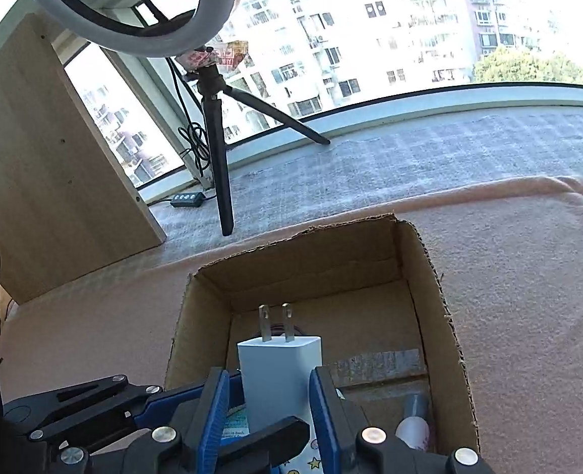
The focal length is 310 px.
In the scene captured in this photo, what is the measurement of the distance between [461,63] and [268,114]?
12.29 inches

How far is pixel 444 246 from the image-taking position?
0.801 ft

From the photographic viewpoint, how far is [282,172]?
423 mm

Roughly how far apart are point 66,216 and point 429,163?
510 mm

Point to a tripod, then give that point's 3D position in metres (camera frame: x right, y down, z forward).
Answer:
(219, 148), at (-0.079, -0.103, 0.338)

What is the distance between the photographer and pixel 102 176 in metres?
0.356

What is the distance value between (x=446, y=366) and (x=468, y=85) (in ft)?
1.490

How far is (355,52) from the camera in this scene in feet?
1.284

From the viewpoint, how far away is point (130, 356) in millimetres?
287

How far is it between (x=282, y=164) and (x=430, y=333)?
0.325 m

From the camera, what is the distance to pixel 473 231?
242 mm

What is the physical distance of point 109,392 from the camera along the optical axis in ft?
0.396

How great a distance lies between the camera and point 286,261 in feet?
0.754

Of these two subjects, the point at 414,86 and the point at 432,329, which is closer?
the point at 432,329

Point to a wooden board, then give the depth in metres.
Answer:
(40, 163), 0.340 metres

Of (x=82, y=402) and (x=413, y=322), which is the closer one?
(x=82, y=402)

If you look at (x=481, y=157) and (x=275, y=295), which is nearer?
(x=275, y=295)

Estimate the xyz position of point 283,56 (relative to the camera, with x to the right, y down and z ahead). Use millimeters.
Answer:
(-6, -267, 402)

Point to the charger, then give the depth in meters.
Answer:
[279,375], 0.117 meters

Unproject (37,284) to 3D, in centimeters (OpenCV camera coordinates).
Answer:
(-53.9, 7.4, 49.7)
